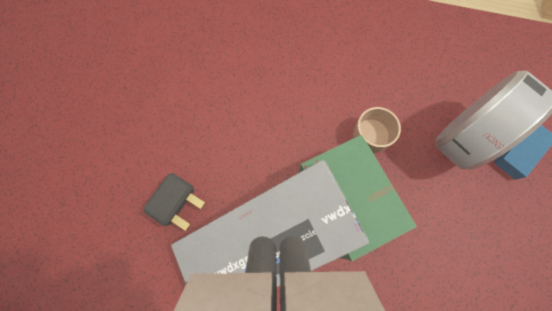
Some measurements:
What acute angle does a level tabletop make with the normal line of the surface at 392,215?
roughly 90 degrees
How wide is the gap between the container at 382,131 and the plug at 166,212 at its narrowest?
roughly 0.149 m
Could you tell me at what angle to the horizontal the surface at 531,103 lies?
roughly 2 degrees
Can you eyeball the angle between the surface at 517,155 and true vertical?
roughly 90 degrees
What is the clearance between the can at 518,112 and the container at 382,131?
roughly 0.031 m
